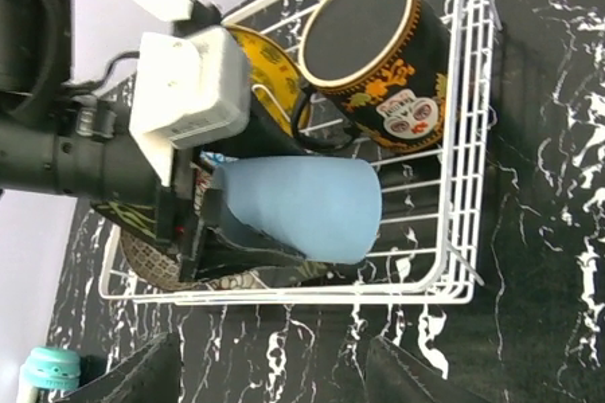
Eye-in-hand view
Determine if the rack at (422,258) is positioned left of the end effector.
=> No
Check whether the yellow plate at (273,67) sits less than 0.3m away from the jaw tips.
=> No
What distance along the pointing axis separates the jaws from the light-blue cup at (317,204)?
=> About 0.175m
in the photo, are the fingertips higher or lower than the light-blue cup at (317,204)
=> Lower
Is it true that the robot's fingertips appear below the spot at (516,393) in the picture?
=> No
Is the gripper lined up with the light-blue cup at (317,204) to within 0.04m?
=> No
